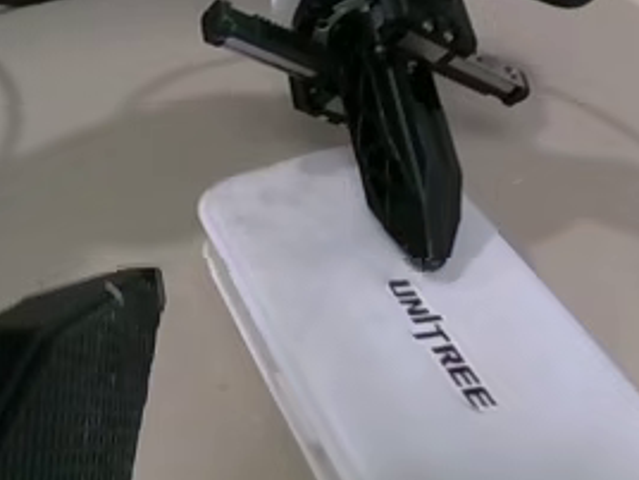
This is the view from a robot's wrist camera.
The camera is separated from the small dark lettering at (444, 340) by 10.7 inches.
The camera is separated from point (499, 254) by 11.8 inches.
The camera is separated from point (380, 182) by 11.7 inches.
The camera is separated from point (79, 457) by 3.2 inches.
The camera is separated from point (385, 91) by 11.5 inches.
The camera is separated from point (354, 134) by 12.0 inches.
